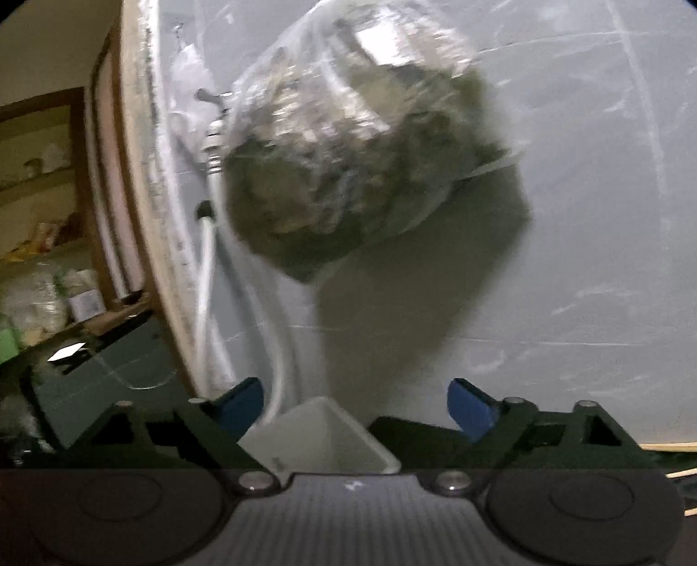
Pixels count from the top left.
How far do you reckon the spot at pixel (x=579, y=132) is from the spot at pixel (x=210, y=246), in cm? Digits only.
49.4
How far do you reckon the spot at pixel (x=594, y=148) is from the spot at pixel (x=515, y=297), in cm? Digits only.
17.3
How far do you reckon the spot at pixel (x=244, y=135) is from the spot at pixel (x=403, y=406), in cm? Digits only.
40.5
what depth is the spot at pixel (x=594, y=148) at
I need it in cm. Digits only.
22.3
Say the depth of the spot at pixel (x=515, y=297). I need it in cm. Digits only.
31.9
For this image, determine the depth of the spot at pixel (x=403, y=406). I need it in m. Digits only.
0.464
